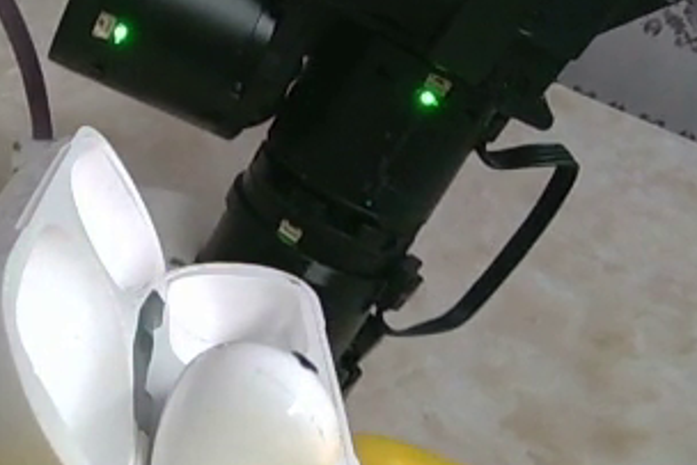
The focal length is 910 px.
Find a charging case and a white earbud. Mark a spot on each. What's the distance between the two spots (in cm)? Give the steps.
Charging case: at (56, 335), depth ≈ 7.2 cm
White earbud: at (251, 443), depth ≈ 7.0 cm
Offset across the image ≈ 1.7 cm
Depth offset = 7.2 - 7.0 = 0.2 cm
Distance = sqrt(offset across the image^2 + depth offset^2) = sqrt(1.7^2 + 0.2^2) = 1.7 cm
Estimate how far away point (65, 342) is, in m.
0.073
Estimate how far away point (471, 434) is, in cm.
40.0
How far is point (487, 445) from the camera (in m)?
0.396
